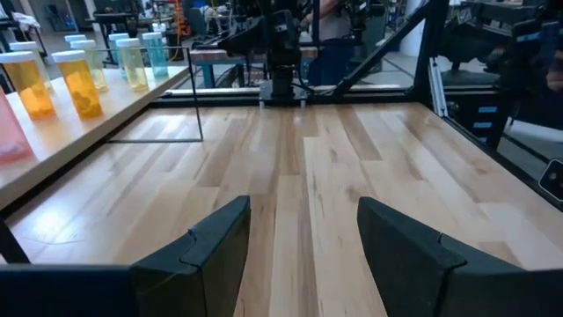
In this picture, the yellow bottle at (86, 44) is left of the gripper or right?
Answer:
left
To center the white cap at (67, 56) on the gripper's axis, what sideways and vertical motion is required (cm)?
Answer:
left 20.4 cm and up 5.7 cm
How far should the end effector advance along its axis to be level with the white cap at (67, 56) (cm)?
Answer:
17.1 cm
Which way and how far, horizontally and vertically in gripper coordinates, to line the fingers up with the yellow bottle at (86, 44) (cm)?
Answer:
left 25.2 cm and up 7.1 cm
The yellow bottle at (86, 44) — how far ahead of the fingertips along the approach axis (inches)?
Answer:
10.9 in
